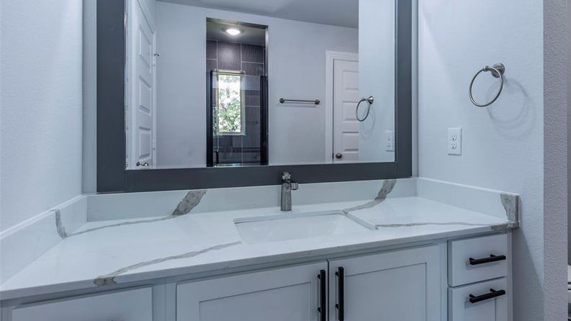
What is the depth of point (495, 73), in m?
1.222
